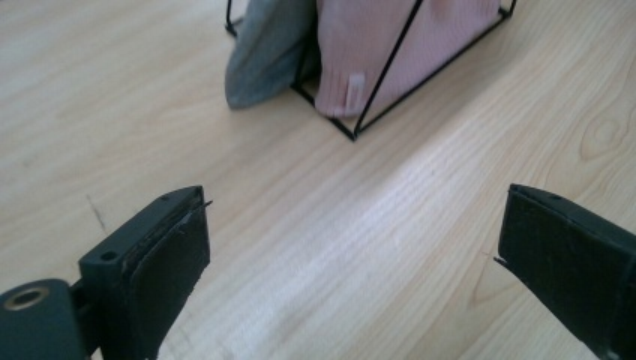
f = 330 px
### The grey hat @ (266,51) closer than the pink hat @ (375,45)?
no

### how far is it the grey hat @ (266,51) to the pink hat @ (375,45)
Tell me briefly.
Around 0.07 m.

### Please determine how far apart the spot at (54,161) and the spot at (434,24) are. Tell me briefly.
Looks like 0.28 m.

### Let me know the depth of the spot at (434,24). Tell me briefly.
0.23 m from the camera.

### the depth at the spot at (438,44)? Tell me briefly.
Roughly 0.25 m.

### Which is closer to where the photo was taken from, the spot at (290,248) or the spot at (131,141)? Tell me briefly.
The spot at (290,248) is nearer.

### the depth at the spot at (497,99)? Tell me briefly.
Roughly 0.24 m from the viewpoint.

